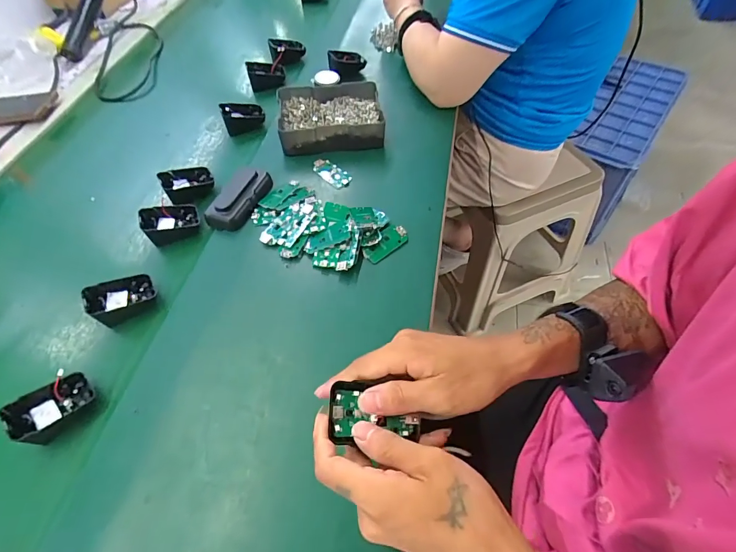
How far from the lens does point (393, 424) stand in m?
0.28

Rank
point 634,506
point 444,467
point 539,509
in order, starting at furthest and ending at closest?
1. point 539,509
2. point 634,506
3. point 444,467

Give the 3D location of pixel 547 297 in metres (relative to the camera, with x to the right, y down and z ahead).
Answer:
(0.569, 0.069, 1.228)

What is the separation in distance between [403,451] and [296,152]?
0.48 meters

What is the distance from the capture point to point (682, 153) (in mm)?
1547

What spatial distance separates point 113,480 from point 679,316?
512mm

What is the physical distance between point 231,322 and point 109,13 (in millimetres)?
1044

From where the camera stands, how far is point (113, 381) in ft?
1.35

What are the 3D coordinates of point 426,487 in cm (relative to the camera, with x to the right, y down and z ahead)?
(3.6, 12.8, 23.5)

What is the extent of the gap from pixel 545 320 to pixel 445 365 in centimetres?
12.5

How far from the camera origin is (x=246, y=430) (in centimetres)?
37.2

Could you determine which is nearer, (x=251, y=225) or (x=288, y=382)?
(x=288, y=382)

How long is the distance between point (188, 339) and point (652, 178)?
172.1 centimetres

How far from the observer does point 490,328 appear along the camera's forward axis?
3.878ft

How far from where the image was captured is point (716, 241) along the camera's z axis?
0.951 ft

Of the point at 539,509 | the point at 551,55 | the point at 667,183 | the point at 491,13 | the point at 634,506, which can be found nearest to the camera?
the point at 634,506

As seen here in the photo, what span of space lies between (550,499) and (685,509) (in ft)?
0.50

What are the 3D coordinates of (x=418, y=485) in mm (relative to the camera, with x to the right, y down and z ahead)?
(31, 128, 235)

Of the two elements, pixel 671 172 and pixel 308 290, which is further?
pixel 671 172

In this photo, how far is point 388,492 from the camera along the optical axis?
9.00 inches

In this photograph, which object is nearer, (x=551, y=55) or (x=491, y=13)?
(x=491, y=13)

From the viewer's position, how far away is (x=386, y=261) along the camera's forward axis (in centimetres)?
48.6

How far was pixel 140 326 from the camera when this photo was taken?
455 mm
